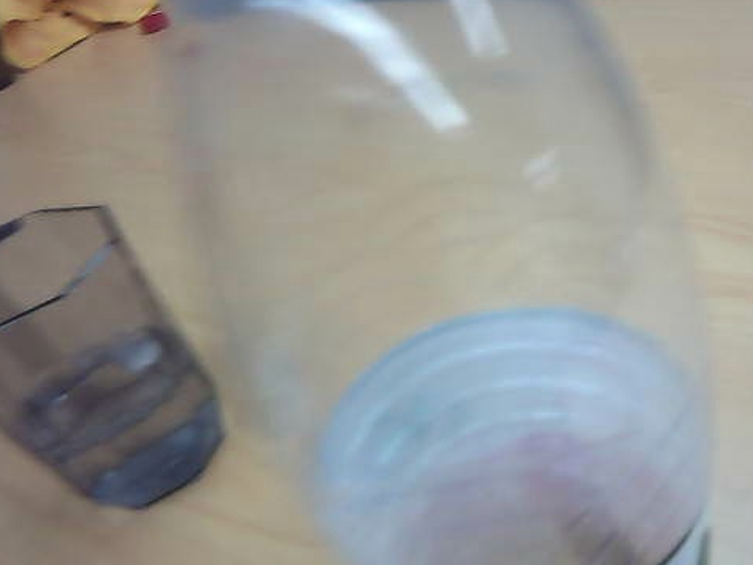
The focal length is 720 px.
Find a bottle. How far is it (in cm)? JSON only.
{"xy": [431, 207], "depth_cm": 42.6}
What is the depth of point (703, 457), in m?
0.260
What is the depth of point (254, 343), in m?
0.364
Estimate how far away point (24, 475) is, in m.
0.328
